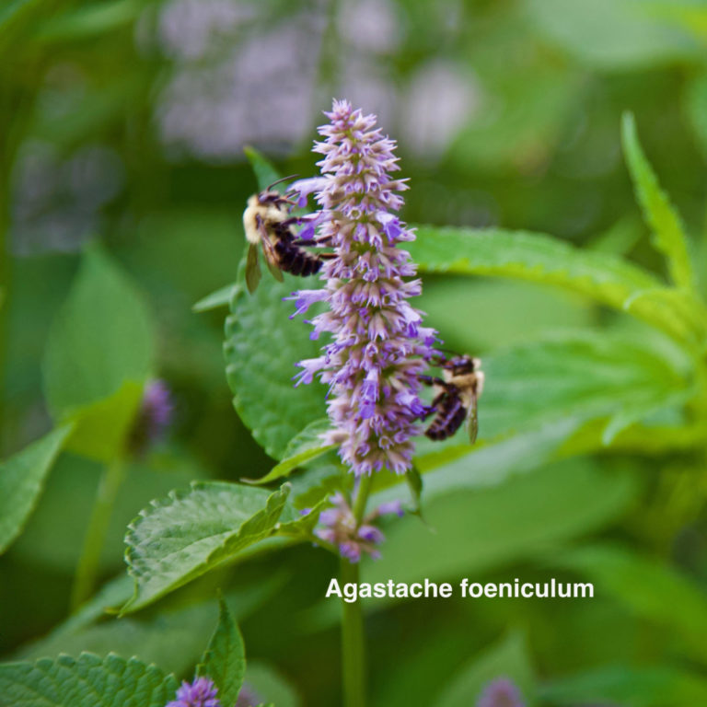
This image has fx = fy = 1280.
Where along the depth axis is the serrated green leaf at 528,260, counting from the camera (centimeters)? around 24.3 cm
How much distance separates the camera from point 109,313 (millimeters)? around 296 mm
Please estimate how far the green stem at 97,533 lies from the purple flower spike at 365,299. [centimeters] around 11.6 cm
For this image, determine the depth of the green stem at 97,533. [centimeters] around 28.3 cm
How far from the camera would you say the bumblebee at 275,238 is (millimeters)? around 217 mm
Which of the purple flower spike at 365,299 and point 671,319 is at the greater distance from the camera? point 671,319
